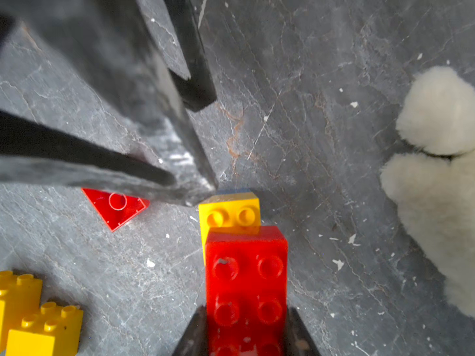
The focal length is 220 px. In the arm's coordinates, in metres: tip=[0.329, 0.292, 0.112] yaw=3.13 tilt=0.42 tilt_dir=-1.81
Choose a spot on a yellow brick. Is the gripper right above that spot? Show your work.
Yellow brick: pixel (230, 213)
Going straight down, the gripper lands at: (251, 317)
Offset right in the image ≈ -0.009 m
Offset up in the image ≈ 0.041 m
Image right, in the arm's axes = (cos(yaw), sin(yaw)) = (cos(3.13), sin(3.13)) = (-1.000, 0.012)
Image up, in the arm's axes = (-sin(yaw), cos(yaw)) = (-0.012, -1.000)
Move = offset right × image right + offset up × image up = -0.009 × (-1.000, 0.012) + 0.041 × (-0.012, -1.000) = (0.009, -0.041) m
Target = tip + move = (0.329, 0.292) + (0.009, -0.041) = (0.338, 0.251) m
Length of the move = √(0.009² + (-0.041)²) = 0.042 m
Lined up (within 0.02 m)? 0.042 ≥ 0.02, so no
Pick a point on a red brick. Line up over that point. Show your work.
Red brick: pixel (246, 267)
Going straight down, the gripper lands at: (251, 317)
Offset right in the image ≈ -0.003 m
Offset up in the image ≈ 0.026 m
Image right, in the arm's axes = (cos(yaw), sin(yaw)) = (cos(3.13), sin(3.13)) = (-1.000, 0.012)
Image up, in the arm's axes = (-sin(yaw), cos(yaw)) = (-0.012, -1.000)
Move = offset right × image right + offset up × image up = -0.003 × (-1.000, 0.012) + 0.026 × (-0.012, -1.000) = (0.003, -0.026) m
Target = tip + move = (0.329, 0.292) + (0.003, -0.026) = (0.332, 0.266) m
Length of the move = √(0.003² + (-0.026)²) = 0.026 m
Lined up to begin with (within 0.02 m)? 0.026 ≥ 0.02, so no
